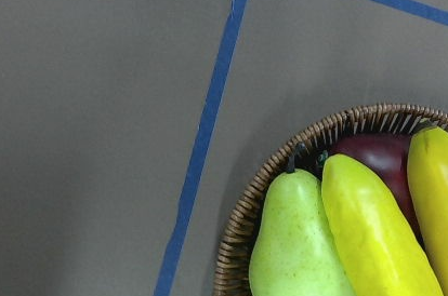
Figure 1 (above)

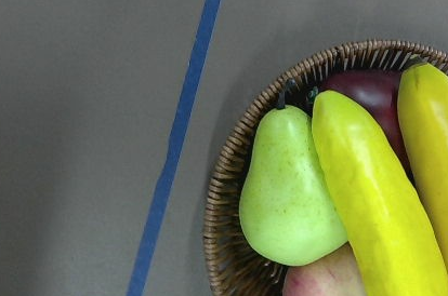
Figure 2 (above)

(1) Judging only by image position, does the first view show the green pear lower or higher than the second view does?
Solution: Lower.
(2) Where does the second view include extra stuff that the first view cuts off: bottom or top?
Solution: Bottom.
